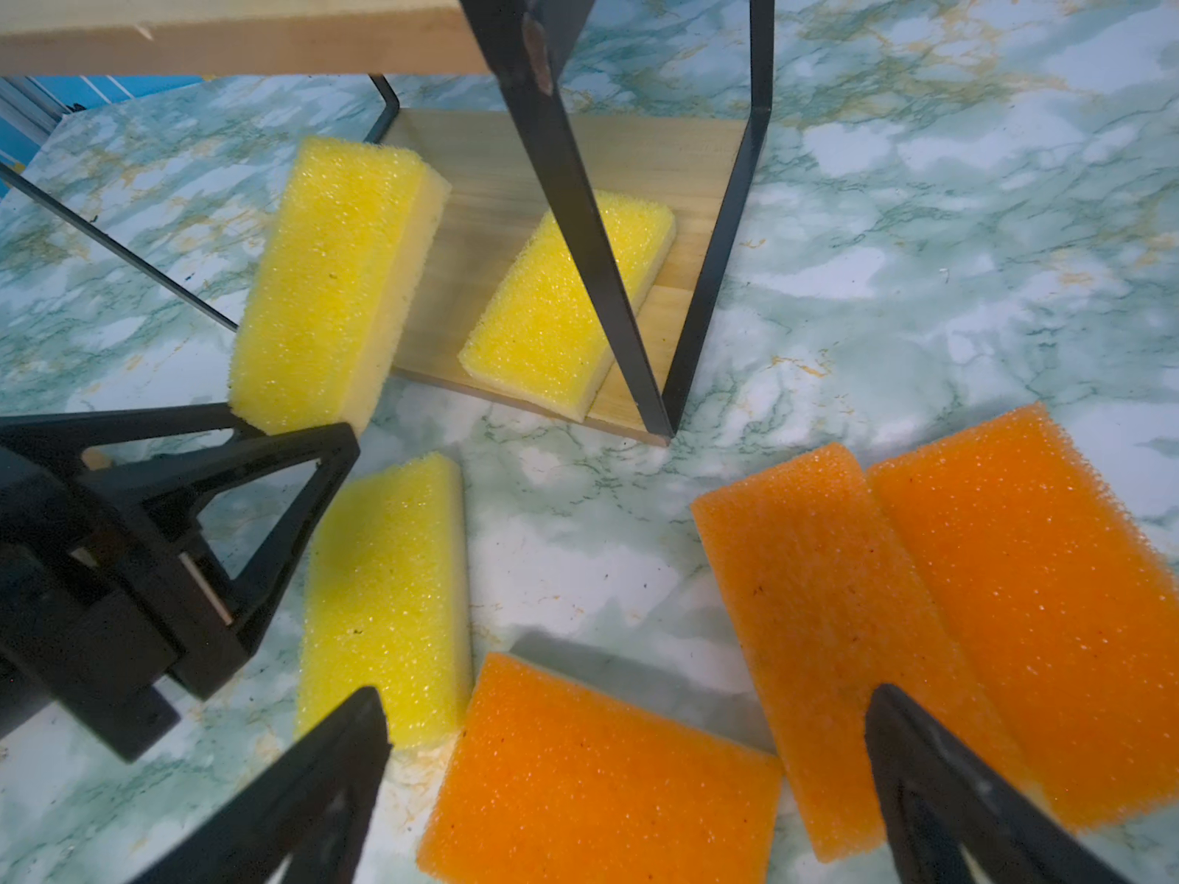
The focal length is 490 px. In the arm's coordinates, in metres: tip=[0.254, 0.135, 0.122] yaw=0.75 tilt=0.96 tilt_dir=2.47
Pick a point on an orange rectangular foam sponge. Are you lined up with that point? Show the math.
Orange rectangular foam sponge: at (1132, 707)
Where the gripper would land if lowered straight down: (682, 705)
Gap right in the image ≈ 0.137 m
Gap up in the image ≈ -0.002 m
Image right, in the arm's axes = (cos(yaw), sin(yaw)) = (cos(0.75), sin(0.75)) = (0.732, 0.682)
Image up, in the arm's axes = (-sin(yaw), cos(yaw)) = (-0.682, 0.732)
Move = gap right · image right + gap up · image up = 0.137 · (0.732, 0.682) + (-0.002) · (-0.682, 0.732) = (0.102, 0.092) m
Target = tip + move = (0.254, 0.135) + (0.102, 0.092) = (0.356, 0.227) m
Distance to move = √(0.102² + 0.092²) = 0.137 m
Lined up (within 0.02 m)? 0.137 ≥ 0.02, so no
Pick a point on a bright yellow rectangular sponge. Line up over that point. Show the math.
Bright yellow rectangular sponge: at (386, 594)
Where the gripper would land if lowered straight down: (682, 705)
Gap right in the image ≈ -0.125 m
Gap up in the image ≈ 0.042 m
Image right, in the arm's axes = (cos(yaw), sin(yaw)) = (cos(0.75), sin(0.75)) = (0.732, 0.682)
Image up, in the arm's axes = (-sin(yaw), cos(yaw)) = (-0.682, 0.732)
Move = gap right · image right + gap up · image up = -0.125 · (0.732, 0.682) + 0.042 · (-0.682, 0.732) = (-0.120, -0.055) m
Target = tip + move = (0.254, 0.135) + (-0.120, -0.055) = (0.134, 0.080) m
Distance to move = √((-0.120)² + (-0.055)²) = 0.132 m
Lined up before moving (within 0.02 m)? 0.132 ≥ 0.02, so no
